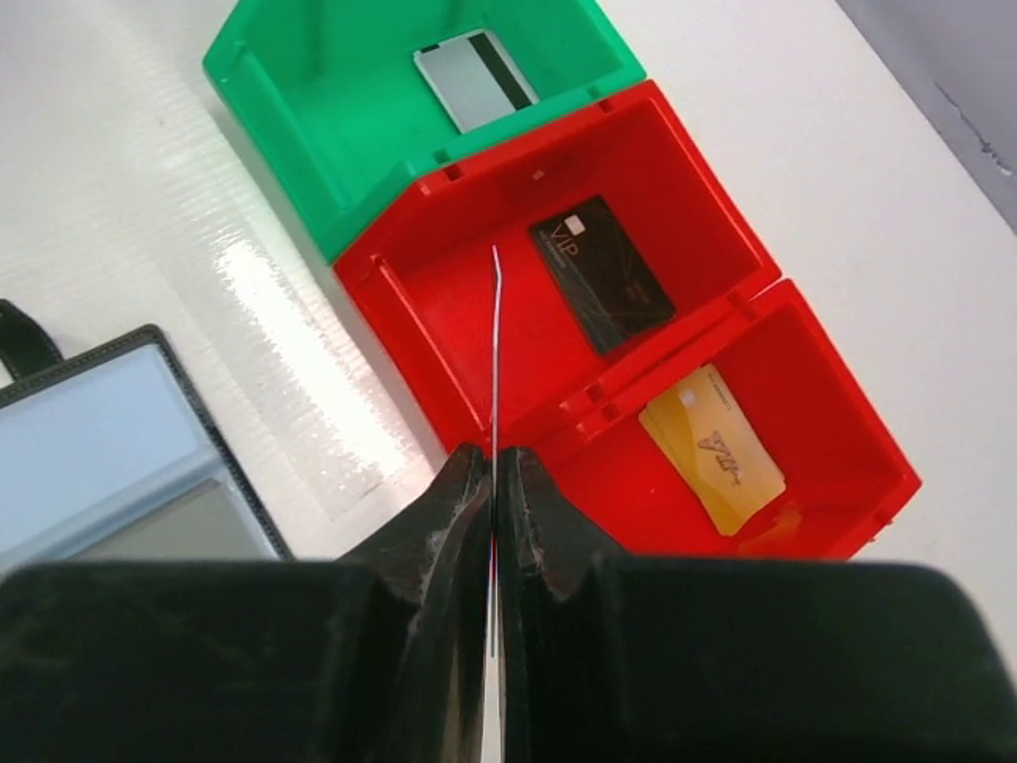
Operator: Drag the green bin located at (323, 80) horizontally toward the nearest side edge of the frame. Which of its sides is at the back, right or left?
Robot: Right.
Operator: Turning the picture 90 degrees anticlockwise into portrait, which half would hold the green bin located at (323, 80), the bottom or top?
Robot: Bottom.
